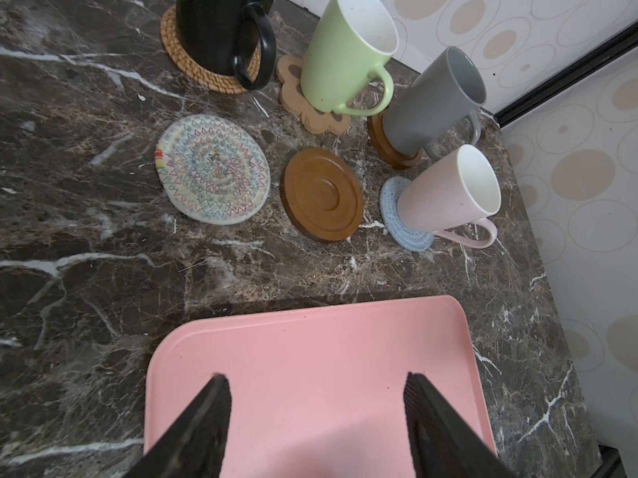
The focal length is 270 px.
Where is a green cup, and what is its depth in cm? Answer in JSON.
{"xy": [353, 44], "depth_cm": 26.2}
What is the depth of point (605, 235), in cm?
55.8
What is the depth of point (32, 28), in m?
0.217
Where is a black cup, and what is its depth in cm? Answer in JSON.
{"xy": [221, 27], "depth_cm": 24.6}
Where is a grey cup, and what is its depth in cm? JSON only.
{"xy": [444, 96], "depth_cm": 32.7}
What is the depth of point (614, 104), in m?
0.557
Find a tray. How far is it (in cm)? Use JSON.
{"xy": [316, 367], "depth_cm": 25.9}
